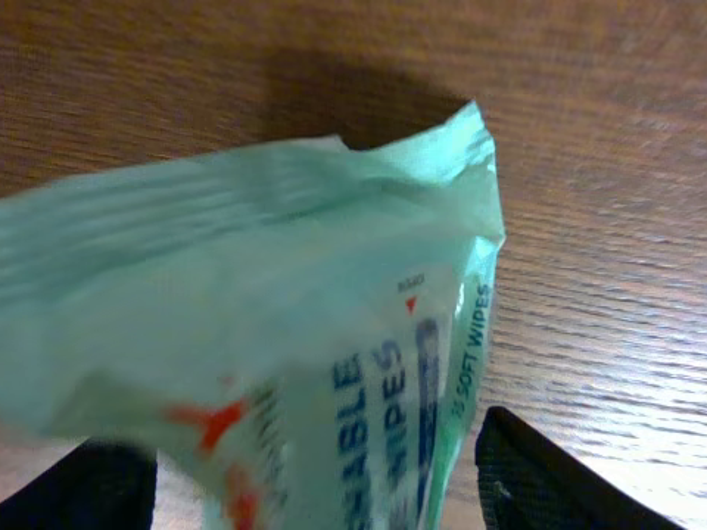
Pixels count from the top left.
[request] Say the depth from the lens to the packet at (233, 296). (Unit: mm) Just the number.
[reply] 81
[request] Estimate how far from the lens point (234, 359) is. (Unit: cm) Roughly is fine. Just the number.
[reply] 8
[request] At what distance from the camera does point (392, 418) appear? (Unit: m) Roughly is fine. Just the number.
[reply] 0.07
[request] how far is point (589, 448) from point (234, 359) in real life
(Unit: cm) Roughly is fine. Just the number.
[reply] 8
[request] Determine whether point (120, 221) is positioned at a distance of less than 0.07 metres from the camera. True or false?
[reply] false
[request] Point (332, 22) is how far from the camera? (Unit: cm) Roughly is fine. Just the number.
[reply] 8
